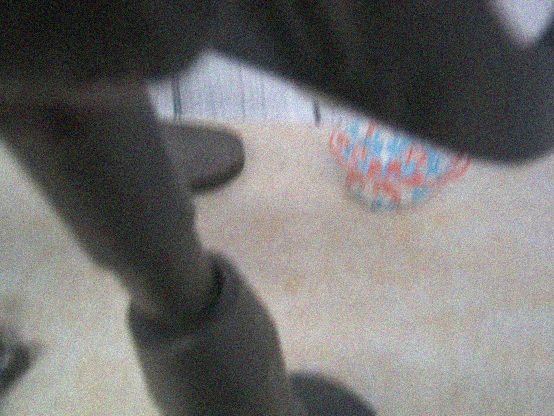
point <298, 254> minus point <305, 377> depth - 88 millimetres.
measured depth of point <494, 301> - 222 millimetres.
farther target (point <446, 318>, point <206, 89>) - Point <206, 89>.
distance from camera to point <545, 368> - 187 millimetres.
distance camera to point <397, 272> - 243 millimetres.
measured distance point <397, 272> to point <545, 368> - 101 millimetres.
